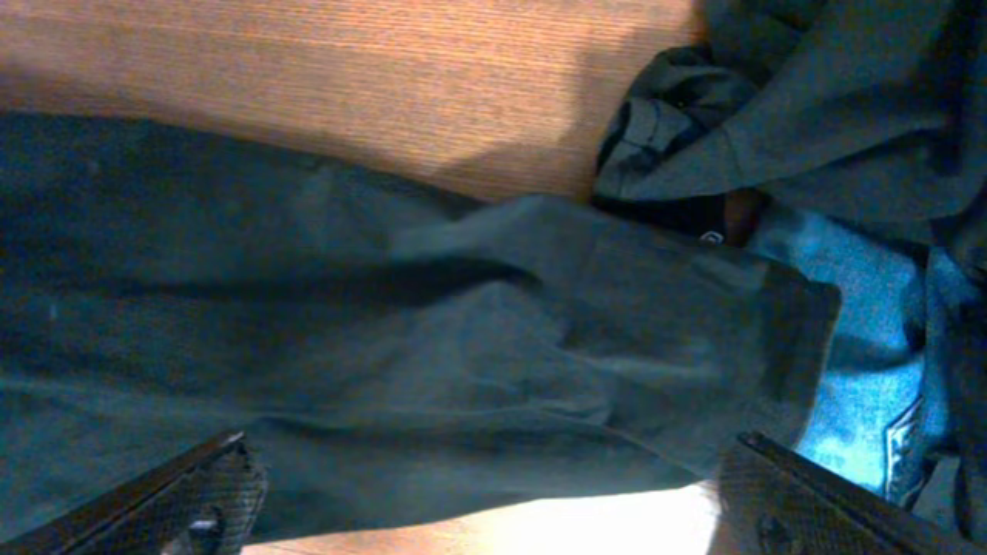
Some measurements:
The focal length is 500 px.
[request] How far must the fingertips go to be at the dark fabric at pixel column 464, row 356 (centimeters)?
[reply] 21.8 cm.
